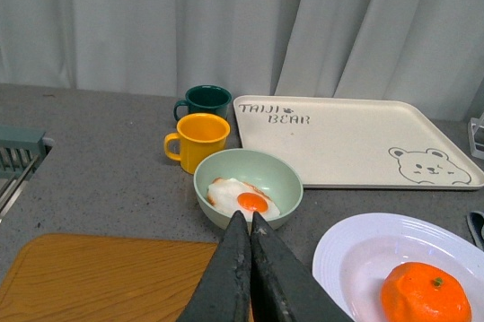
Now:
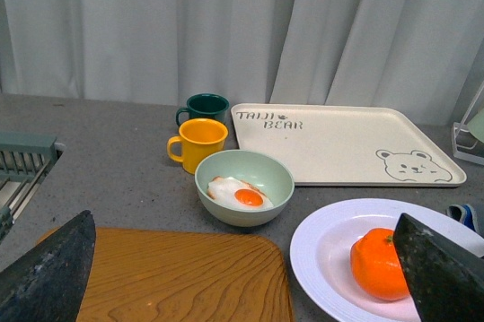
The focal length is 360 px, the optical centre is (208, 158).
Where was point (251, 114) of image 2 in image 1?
[255, 107]
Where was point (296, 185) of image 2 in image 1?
[304, 187]
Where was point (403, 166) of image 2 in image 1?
[418, 166]
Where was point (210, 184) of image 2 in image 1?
[210, 186]
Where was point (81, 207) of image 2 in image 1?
[69, 211]
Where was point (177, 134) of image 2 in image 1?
[175, 130]
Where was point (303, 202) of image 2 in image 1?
[311, 206]
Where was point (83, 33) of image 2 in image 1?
[74, 18]
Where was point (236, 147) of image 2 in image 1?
[239, 144]
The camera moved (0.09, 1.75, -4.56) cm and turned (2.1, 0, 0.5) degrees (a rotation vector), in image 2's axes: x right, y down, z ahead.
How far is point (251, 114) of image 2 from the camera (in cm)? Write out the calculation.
Match in image 1: (255, 107)
Lens distortion: small
With the camera's turn undone = (255, 107) rotated by (-2.1, 0, -0.5) degrees = (254, 120)
Shift in y = 120 - 114 = 6 px, too small to triangulate
Depth by eye ≈ 74.6 cm
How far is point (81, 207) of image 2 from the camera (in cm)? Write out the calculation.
Match in image 1: (69, 211)
Lens distortion: small
With the camera's turn undone = (69, 211) rotated by (-2.1, 0, -0.5) degrees = (69, 226)
Shift in y = 226 - 207 = 19 px
Pixels from centre = 226 - 158 = 68 px
Depth = (focal length · move down - pixels from centre · move ahead) / shift = (360 · 1.75 - 68 · (-4.56)) / 19 = (630 - (-310.08)) / 19 = 940.08 / 19 = 49.5 cm
